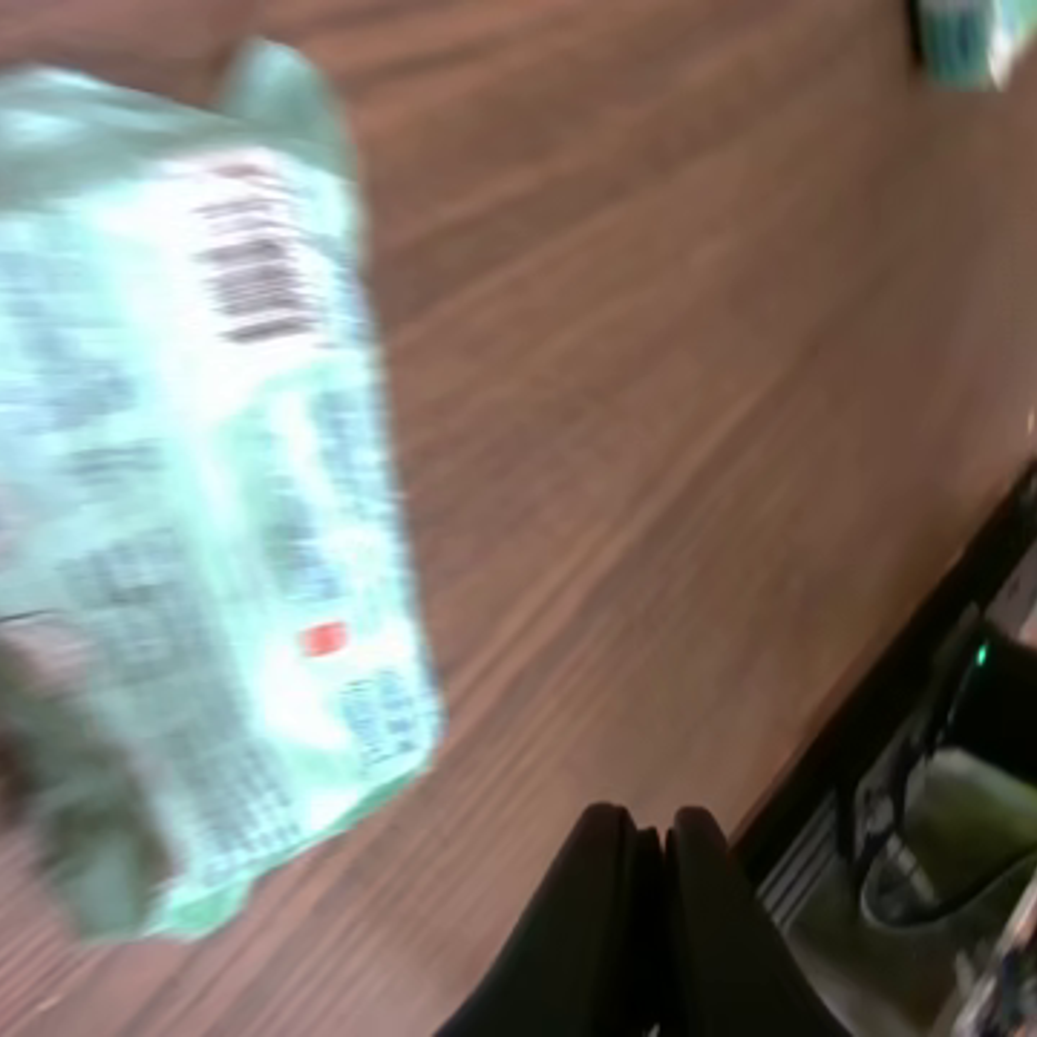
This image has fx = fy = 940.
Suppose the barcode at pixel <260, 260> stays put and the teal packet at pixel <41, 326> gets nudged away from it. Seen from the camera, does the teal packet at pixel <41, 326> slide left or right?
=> Left
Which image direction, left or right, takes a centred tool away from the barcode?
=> Right
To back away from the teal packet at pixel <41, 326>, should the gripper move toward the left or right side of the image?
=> Right
